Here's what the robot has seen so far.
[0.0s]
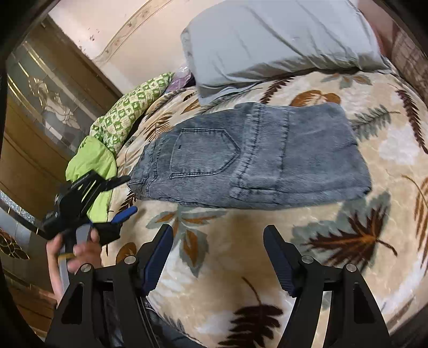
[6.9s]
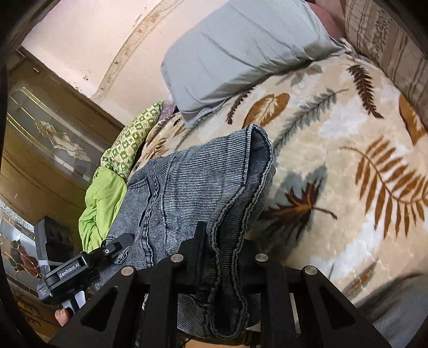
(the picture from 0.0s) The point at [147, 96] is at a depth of 63.4 cm.
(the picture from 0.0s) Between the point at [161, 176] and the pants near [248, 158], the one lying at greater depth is the point at [161, 176].
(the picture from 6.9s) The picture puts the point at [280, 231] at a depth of 21.9 cm.
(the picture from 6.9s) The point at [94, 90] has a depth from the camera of 92.4 cm.
